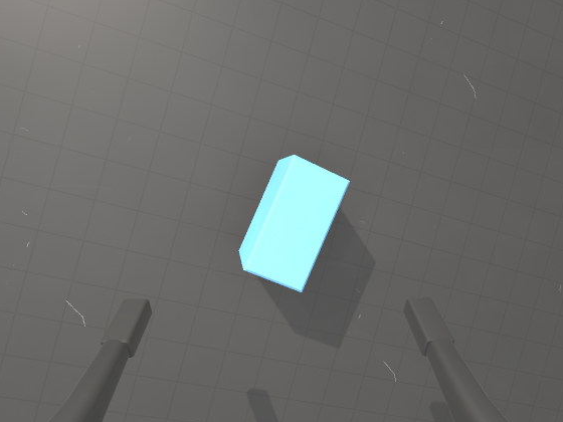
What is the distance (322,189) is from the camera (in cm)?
15.5

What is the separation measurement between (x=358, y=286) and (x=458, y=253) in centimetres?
7.6

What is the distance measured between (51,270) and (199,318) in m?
0.086

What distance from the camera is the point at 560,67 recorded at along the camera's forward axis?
0.226 metres

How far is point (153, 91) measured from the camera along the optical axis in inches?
7.06

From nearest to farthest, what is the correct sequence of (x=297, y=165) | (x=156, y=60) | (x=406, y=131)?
(x=297, y=165)
(x=156, y=60)
(x=406, y=131)

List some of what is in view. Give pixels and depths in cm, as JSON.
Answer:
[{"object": "block", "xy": [292, 222], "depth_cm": 15.4}]

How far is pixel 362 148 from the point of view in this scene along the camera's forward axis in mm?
205

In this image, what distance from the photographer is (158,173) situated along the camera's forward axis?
184 mm

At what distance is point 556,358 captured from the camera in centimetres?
24.8

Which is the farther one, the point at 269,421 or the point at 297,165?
the point at 269,421

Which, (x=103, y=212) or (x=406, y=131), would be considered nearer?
(x=103, y=212)

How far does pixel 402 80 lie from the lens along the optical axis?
20.6 cm

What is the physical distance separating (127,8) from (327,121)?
130 millimetres

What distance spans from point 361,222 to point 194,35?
152mm

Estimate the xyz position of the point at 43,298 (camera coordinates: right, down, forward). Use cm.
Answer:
(-13.2, 4.9, 17.9)

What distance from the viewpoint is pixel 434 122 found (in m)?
0.212

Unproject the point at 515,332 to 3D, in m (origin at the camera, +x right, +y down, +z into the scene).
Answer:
(0.171, 0.088, 0.239)
